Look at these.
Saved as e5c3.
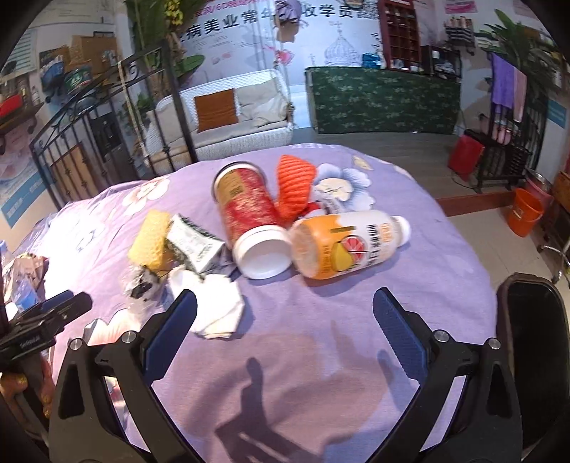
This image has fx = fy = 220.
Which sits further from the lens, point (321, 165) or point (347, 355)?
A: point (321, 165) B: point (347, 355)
A

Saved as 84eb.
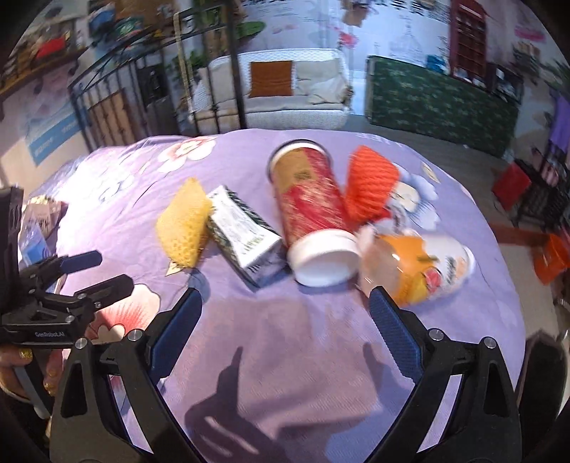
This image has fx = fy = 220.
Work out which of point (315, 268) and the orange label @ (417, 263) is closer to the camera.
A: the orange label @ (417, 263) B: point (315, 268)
A

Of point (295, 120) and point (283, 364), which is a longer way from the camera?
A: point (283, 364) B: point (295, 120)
B

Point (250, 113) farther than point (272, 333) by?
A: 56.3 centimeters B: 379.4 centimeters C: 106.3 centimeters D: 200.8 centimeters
C

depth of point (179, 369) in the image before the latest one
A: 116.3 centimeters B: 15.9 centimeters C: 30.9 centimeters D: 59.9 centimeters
B

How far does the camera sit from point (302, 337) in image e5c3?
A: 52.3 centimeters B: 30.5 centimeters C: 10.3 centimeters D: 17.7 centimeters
D

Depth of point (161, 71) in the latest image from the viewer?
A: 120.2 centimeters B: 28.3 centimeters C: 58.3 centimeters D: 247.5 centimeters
A

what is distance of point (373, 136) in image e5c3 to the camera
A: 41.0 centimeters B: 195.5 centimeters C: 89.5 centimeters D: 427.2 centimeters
B

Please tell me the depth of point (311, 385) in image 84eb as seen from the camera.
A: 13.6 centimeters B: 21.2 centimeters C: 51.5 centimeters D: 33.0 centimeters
A

